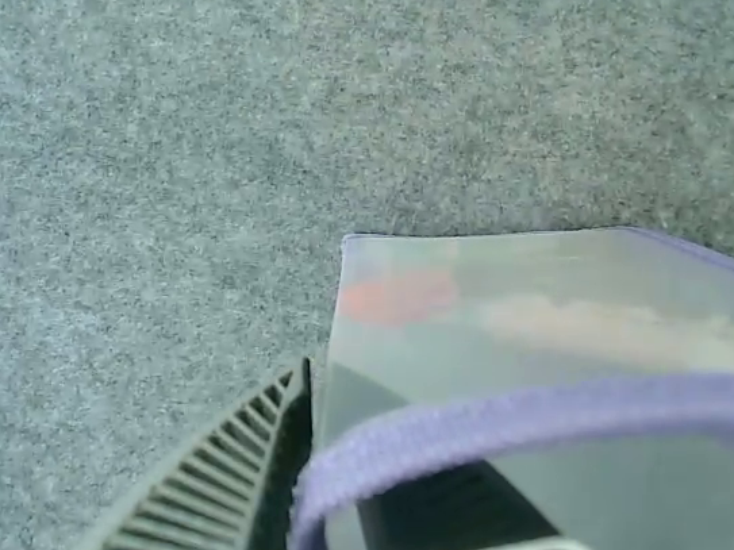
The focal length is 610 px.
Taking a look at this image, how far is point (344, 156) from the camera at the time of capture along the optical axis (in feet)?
0.926

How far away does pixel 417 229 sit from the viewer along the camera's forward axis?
0.907 ft

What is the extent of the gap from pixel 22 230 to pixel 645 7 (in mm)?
308

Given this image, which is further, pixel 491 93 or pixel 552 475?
pixel 491 93

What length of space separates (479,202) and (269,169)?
0.097m

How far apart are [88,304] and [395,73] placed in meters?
0.177

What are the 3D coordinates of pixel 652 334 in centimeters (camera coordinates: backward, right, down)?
(-25.2, 11.7, 2.4)

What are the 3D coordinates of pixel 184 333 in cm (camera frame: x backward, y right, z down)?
(-27.4, -8.2, 2.6)

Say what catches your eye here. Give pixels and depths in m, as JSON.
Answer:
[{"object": "pouch", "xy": [540, 347], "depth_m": 0.252}]

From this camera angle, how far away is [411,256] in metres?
0.271

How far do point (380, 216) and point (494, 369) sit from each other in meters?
0.084

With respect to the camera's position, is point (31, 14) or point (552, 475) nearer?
point (552, 475)

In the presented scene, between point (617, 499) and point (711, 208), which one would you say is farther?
point (711, 208)

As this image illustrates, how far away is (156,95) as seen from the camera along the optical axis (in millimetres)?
290

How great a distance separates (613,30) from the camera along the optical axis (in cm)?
28.6

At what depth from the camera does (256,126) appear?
0.286 metres

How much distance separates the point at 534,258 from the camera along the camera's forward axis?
26.6 cm

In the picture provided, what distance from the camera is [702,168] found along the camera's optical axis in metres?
0.275
